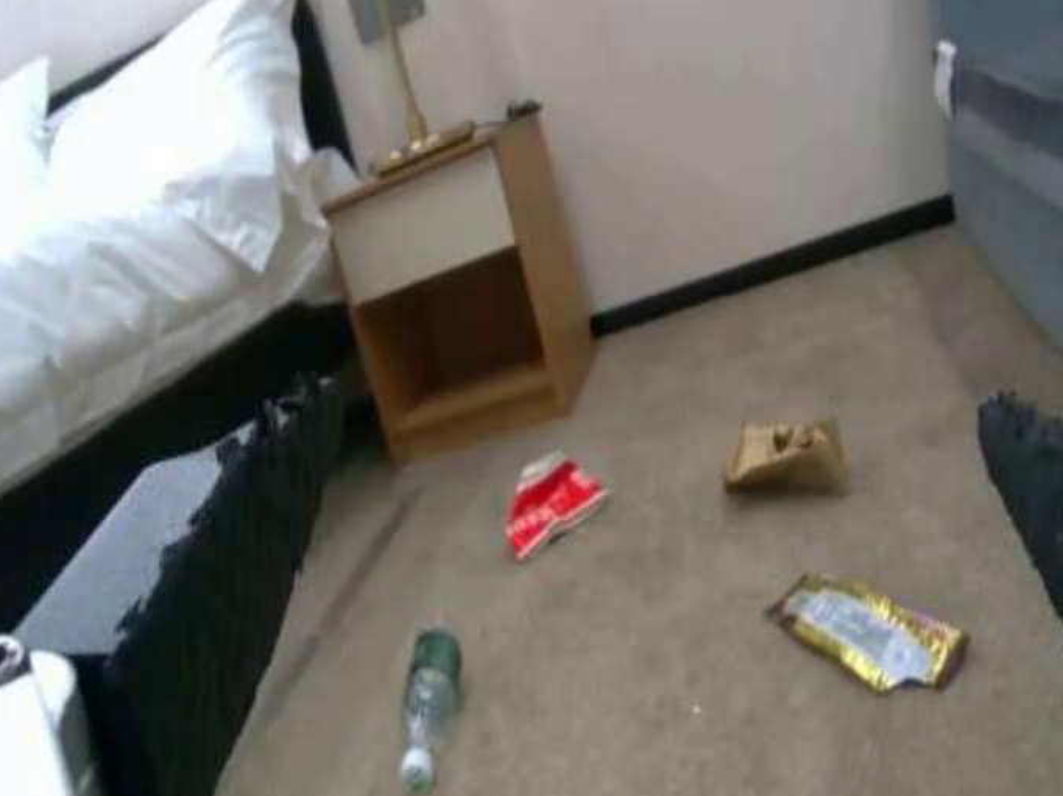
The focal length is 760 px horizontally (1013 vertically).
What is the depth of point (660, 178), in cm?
175.4
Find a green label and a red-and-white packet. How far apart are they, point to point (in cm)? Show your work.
Green label: at (435, 651), depth ≈ 86.8 cm
Red-and-white packet: at (555, 499), depth ≈ 115.9 cm
Gap in the image plane ≈ 16.4 cm
Depth gap = 115.9 − 86.8 = 29.1 cm
Total distance = √(gap in the image plane² + depth gap²) = √(16.4² + 29.1²) = 33.4 cm
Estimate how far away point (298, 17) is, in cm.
178.6
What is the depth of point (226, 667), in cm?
8.9
